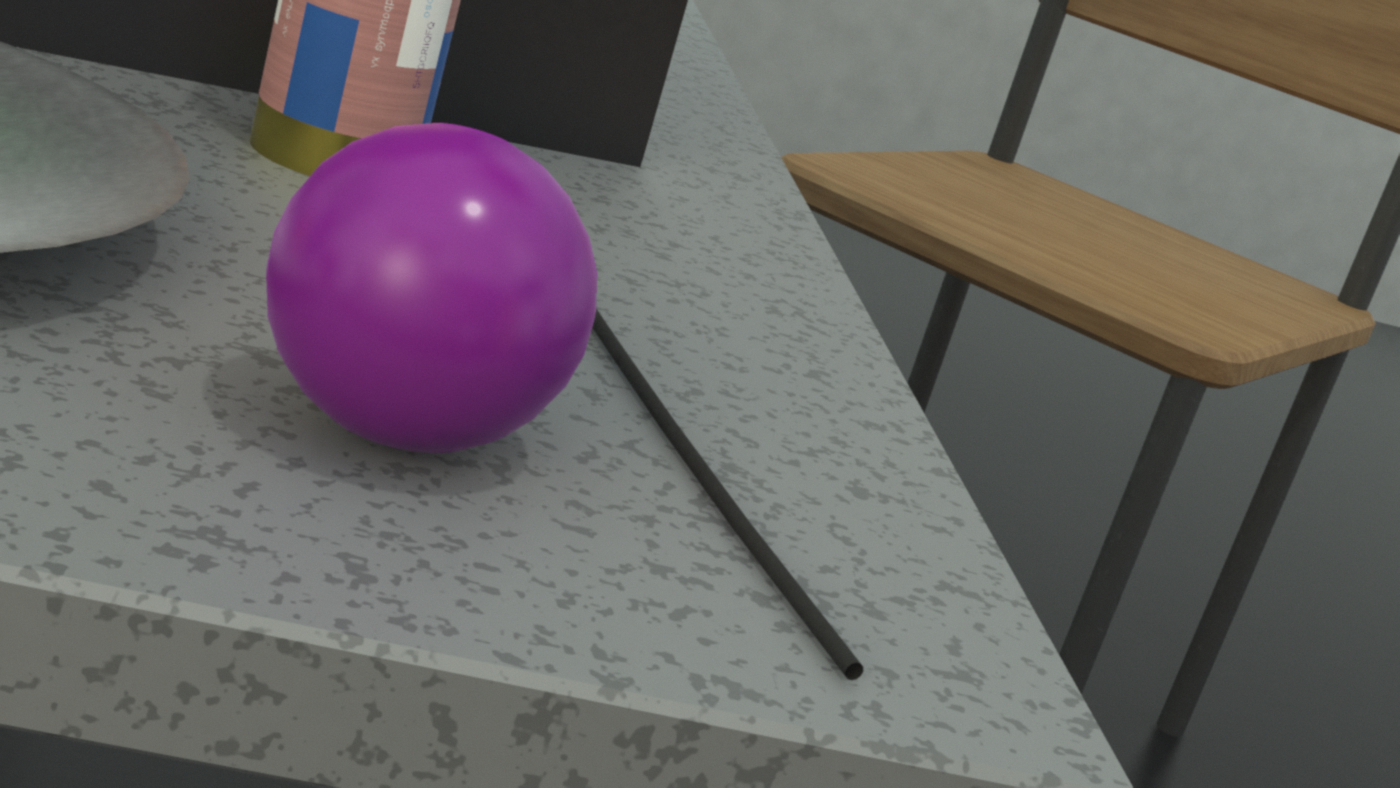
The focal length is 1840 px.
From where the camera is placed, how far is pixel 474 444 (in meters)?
0.368

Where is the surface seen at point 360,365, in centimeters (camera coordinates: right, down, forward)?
(-6.4, -0.5, 34.7)

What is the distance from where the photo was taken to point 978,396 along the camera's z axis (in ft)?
8.834

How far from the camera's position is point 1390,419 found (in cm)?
328.3

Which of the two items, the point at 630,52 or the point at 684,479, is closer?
the point at 684,479

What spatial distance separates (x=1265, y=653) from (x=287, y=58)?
5.811ft

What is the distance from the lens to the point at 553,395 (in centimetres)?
37.0

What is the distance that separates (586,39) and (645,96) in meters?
0.032

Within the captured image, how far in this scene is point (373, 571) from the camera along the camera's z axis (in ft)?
1.073

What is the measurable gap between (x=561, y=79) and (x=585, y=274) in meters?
0.301

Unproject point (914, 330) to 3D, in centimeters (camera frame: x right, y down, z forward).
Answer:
(34.2, -10.1, 292.6)

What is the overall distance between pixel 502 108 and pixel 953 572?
0.309 meters

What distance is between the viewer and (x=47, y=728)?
0.994 feet

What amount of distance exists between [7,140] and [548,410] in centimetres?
16.1

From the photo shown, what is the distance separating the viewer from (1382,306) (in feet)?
13.381

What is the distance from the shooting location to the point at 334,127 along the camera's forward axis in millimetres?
539

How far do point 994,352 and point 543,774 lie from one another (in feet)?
8.778

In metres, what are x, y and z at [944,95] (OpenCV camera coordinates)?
(0.501, -0.611, 3.761)

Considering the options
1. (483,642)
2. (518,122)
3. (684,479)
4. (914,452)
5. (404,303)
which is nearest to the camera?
(483,642)

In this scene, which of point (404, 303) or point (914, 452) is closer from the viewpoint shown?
point (404, 303)

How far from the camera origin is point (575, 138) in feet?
2.173

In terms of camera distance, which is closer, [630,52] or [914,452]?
[914,452]

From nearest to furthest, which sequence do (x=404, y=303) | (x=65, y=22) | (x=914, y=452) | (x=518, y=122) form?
(x=404, y=303) < (x=914, y=452) < (x=65, y=22) < (x=518, y=122)
